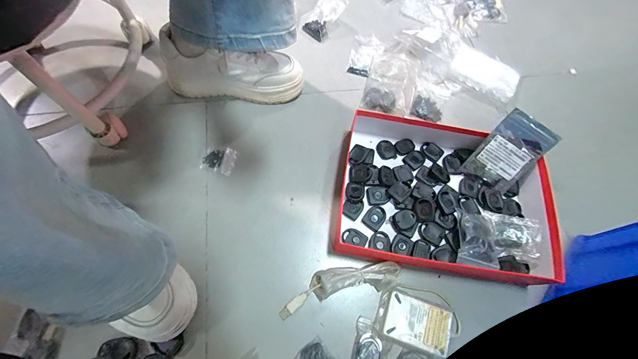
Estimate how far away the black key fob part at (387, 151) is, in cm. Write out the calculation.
Opposite edges: (376, 150), (396, 150)
Physical size ≈ 3.6 cm
Apparent size = 396 - 376 = 20 px
Focal length ≈ 280 px
Depth = focal length · physical size / apparent size = 280 · 3.6 / 20 = 50.4 cm
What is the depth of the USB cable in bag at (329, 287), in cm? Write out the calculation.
Opposite edges: (279, 311), (399, 275)
Physical size ≈ 18.4 cm
Apparent size = √((399 - 279)² + (311 - 275)²) = 125 px
Depth = focal length · physical size / apparent size = 280 · 18.4 / 125 = 41.2 cm
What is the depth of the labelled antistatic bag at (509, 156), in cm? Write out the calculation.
Opposite edges: (538, 121), (486, 181)
Physical size ≈ 13.3 cm
Apparent size = √((538 - 486)² + (181 - 121)²) = 79 px
Depth = focal length · physical size / apparent size = 280 · 13.3 / 79 = 47.1 cm
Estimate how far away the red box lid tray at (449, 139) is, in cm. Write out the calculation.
Opposite edges: (334, 181), (559, 221)
Physical size ≈ 36.9 cm
Apparent size = √((559 - 334)² + (221 - 181)²) = 229 px
Depth = focal length · physical size / apparent size = 280 · 36.9 / 229 = 45.1 cm
